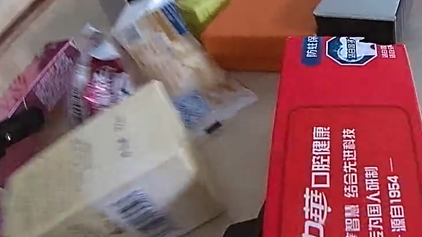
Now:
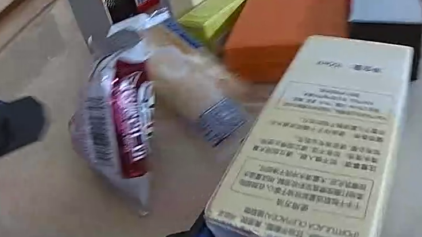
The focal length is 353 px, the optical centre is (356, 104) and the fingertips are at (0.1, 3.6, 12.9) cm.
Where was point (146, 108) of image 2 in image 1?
[123, 97]
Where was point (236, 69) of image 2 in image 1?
[214, 57]
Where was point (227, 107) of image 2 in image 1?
[192, 97]
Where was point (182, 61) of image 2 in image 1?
[166, 48]
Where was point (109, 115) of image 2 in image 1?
[84, 106]
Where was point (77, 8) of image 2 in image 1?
out of view
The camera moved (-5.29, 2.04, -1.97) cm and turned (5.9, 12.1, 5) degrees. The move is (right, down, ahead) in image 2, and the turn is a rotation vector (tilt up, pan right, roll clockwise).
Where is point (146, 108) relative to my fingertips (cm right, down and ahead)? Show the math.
Same point in image 1: (123, 97)
Lens distortion: too large to triangulate
Depth by eye ≈ 13.5 cm
Right of the camera ≈ -9.3 cm
Down from the camera ≈ 0.2 cm
Offset = (right, down, depth) − fingertips = (-9.3, 0.2, 13.5) − (0.1, 3.6, 12.9) = (-9.4, -3.4, 0.6) cm
Would closing now pinch that exact spot? no
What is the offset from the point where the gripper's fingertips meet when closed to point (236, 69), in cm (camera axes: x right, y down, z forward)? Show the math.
Same point in image 1: (214, 57)
Lens distortion: large, but it has little effect on this depth
Without the rotation = (214, 57) rotated by (-5.9, -12.1, -5) degrees = (117, 108)
Parallax in x = 117 − 236 = -119 px
Pixels from centre = 117 − 356 = -239 px
Depth = (focal length × move right − pixels from centre × move ahead) ÷ parallax = (353 × (-5.29) − (-239) × (-1.97)) ÷ (-119) = (-1867.37 − 470.83) ÷ (-119) = -2338.2 ÷ (-119) = 19.6 cm
Right of the camera ≈ -7.0 cm
Down from the camera ≈ -2.0 cm
Offset = (right, down, depth) − fingertips = (-7.0, -2.0, 19.6) − (0.1, 3.6, 12.9) = (-7.1, -5.6, 6.7) cm
Would closing now pinch that exact spot? no
